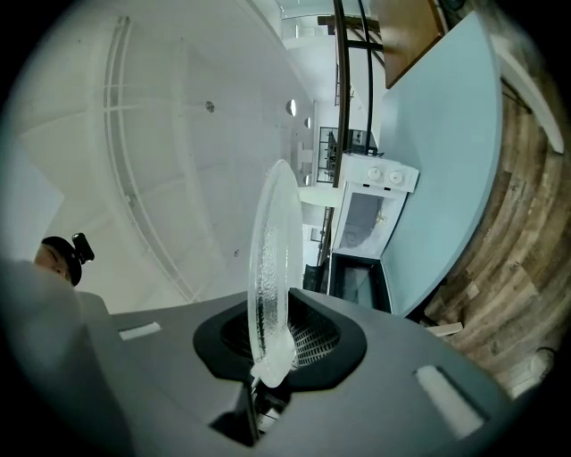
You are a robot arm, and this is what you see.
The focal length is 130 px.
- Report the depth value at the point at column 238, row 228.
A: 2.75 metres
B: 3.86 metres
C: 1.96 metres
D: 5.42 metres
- B
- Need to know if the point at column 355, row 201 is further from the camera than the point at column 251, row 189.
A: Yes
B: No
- B
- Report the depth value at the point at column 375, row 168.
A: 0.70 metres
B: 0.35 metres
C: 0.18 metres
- B
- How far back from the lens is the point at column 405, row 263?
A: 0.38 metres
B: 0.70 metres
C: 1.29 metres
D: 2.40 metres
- A
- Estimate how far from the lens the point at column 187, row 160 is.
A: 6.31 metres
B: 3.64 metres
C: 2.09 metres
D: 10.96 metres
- C
